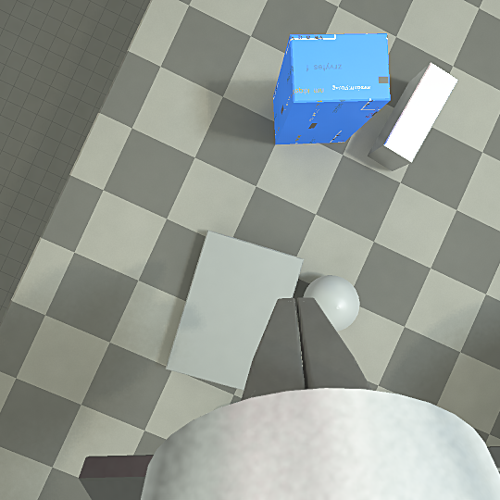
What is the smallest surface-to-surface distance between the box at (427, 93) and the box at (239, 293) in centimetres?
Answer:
roughly 9.3cm
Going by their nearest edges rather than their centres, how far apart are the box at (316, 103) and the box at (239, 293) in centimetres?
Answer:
roughly 7.5cm
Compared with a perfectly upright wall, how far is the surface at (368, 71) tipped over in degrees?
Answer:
roughly 90 degrees
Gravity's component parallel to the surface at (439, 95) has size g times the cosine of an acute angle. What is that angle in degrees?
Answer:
roughly 90 degrees
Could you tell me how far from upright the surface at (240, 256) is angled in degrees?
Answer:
roughly 90 degrees
